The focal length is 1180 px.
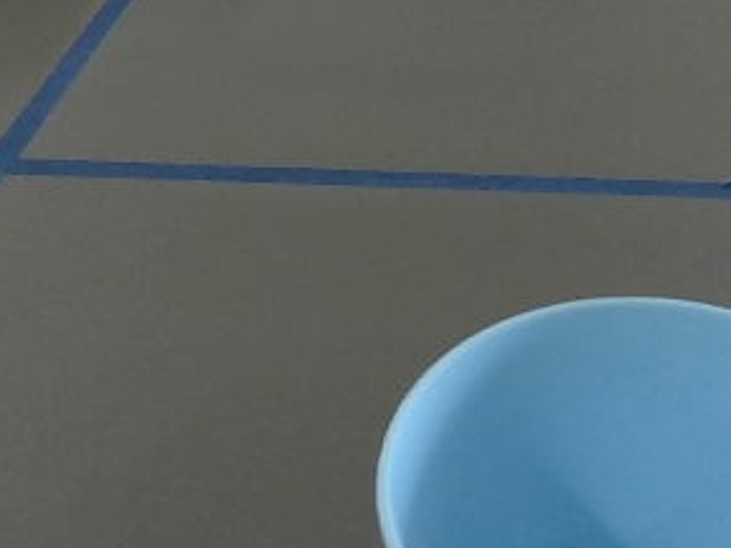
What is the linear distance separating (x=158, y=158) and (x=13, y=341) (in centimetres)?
9.5

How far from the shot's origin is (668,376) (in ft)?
0.615

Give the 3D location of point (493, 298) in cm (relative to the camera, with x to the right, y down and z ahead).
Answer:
(3.5, 0.7, 32.7)

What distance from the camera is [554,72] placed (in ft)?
1.432

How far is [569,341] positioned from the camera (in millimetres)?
186

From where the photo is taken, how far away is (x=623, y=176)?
37.6 centimetres

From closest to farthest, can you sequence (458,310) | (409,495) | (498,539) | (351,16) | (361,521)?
1. (409,495)
2. (498,539)
3. (361,521)
4. (458,310)
5. (351,16)

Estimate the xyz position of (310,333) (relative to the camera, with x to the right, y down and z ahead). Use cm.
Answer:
(-1.4, 1.5, 31.8)

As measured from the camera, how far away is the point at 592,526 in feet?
0.660

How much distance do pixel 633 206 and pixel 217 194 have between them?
0.130 meters

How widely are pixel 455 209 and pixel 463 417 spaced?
18.6 centimetres

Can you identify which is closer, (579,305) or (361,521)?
(579,305)

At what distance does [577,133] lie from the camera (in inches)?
15.70

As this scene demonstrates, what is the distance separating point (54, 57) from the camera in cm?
45.7

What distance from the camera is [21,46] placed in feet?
1.521

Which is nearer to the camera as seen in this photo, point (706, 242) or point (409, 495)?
point (409, 495)

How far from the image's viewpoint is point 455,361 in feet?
0.579

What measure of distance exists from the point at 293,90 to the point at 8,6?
0.471 feet

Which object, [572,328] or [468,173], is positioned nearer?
[572,328]

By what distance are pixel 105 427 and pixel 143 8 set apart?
9.78 inches

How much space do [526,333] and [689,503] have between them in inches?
1.65

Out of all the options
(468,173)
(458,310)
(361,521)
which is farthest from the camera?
(468,173)

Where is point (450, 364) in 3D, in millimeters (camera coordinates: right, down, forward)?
(13, 13, 176)
